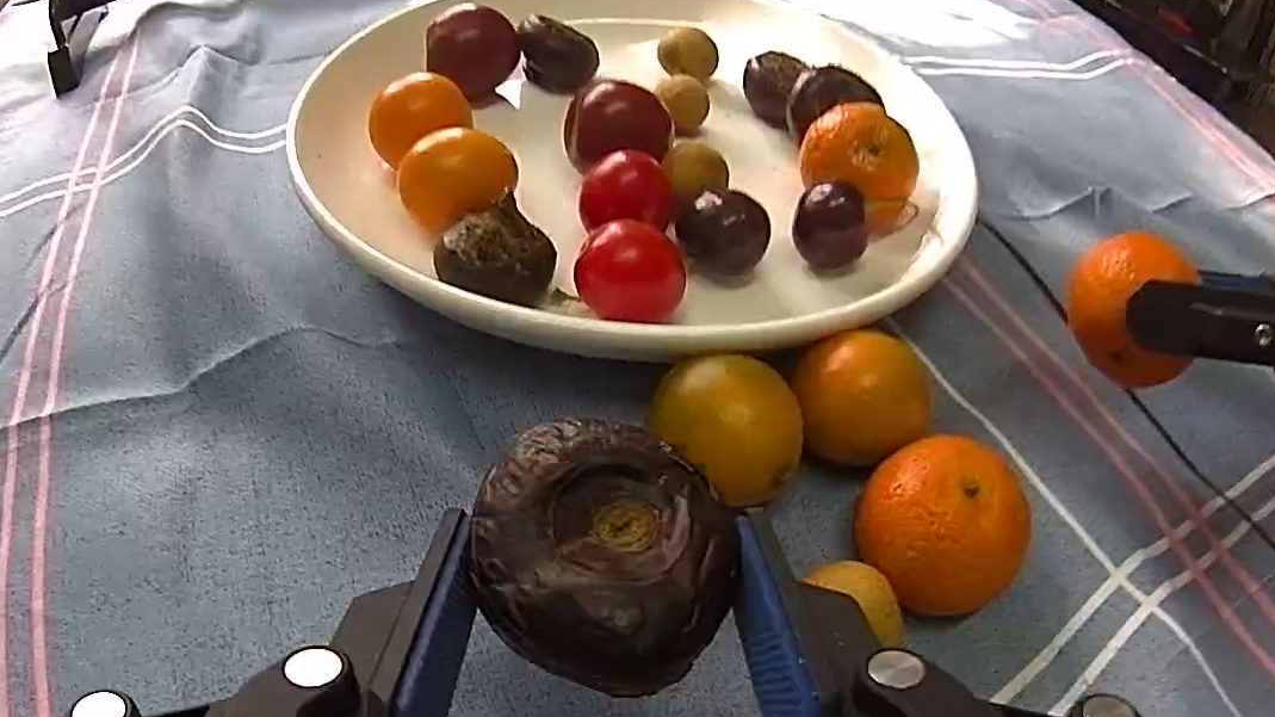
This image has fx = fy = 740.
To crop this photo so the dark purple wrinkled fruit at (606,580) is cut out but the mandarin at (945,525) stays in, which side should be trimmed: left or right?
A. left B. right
A. left
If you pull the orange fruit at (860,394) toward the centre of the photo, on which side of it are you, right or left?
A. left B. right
A. left
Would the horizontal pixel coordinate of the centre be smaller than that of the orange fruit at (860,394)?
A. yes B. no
A. yes
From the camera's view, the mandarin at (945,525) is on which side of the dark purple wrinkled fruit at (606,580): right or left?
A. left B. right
B. right
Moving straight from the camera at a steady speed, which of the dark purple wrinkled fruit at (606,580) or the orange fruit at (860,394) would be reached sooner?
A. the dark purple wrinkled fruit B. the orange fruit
A. the dark purple wrinkled fruit
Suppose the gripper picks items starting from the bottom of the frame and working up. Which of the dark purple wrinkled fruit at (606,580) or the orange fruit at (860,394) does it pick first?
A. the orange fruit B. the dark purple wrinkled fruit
B. the dark purple wrinkled fruit
